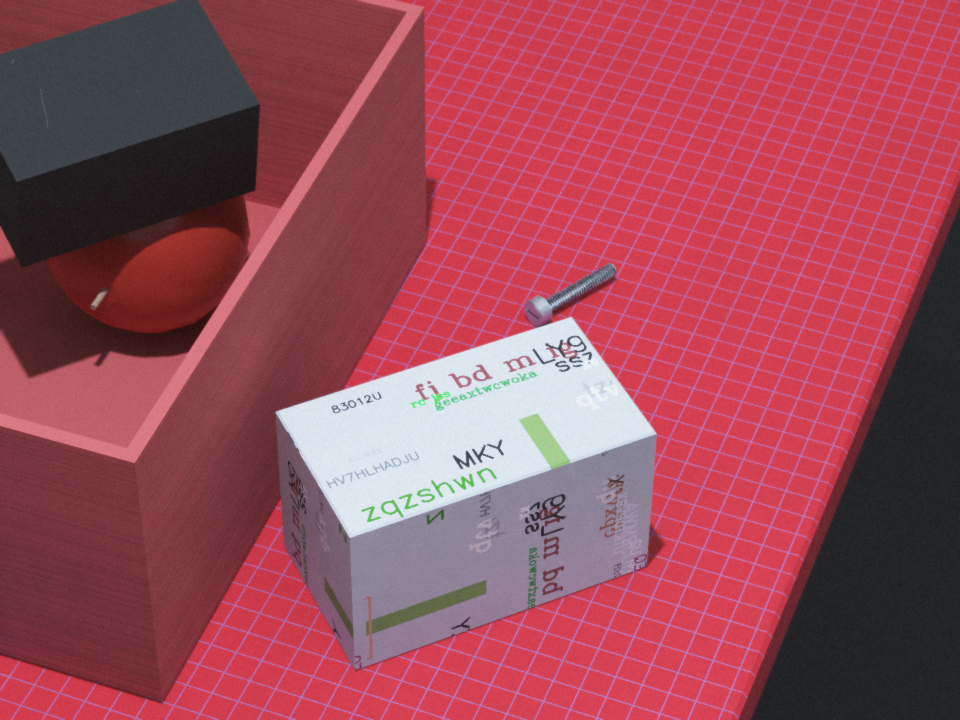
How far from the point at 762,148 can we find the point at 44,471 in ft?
1.352

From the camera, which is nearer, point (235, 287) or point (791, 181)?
point (235, 287)

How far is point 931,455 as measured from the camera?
2246mm

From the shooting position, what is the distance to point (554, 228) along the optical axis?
3.701 ft

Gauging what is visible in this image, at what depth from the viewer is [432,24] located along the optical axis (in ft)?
4.034

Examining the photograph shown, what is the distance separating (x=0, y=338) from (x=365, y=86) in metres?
0.189

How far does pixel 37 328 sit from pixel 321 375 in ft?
0.418

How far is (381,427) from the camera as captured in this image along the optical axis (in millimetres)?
942

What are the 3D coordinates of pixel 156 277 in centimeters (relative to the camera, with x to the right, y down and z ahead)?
(-12.3, -3.1, 102.3)

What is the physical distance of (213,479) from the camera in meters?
0.936

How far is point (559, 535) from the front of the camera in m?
0.955

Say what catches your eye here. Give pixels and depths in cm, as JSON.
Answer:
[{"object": "box", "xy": [465, 490], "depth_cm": 92.1}]

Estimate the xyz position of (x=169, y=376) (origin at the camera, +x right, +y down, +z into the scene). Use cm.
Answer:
(-12.2, 0.6, 105.5)

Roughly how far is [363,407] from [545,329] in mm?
77

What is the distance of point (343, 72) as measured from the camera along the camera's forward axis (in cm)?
106.5

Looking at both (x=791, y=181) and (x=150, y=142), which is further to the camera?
(x=791, y=181)

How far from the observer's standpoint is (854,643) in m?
2.098

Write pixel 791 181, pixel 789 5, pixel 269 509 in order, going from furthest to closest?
pixel 789 5
pixel 791 181
pixel 269 509
